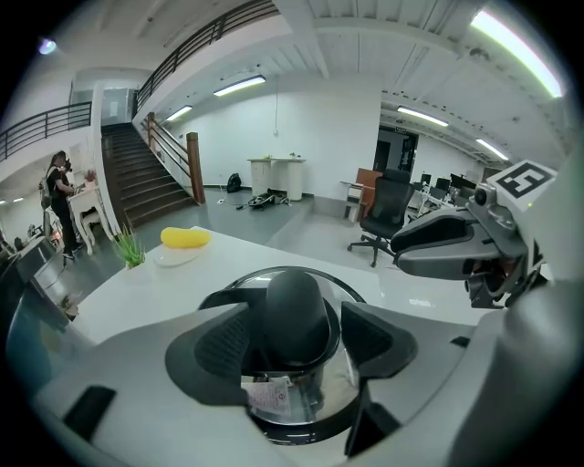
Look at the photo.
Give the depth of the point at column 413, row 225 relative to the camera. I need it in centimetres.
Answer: ~14 centimetres
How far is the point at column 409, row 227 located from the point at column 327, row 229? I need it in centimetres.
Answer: ~208 centimetres
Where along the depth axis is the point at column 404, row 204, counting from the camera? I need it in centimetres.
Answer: ~143 centimetres
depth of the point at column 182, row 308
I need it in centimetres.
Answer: ~18 centimetres
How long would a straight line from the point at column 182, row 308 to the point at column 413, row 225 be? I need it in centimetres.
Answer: ~37 centimetres
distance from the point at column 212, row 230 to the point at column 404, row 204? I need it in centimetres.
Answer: ~235 centimetres
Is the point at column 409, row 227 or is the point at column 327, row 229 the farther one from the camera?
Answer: the point at column 327, row 229
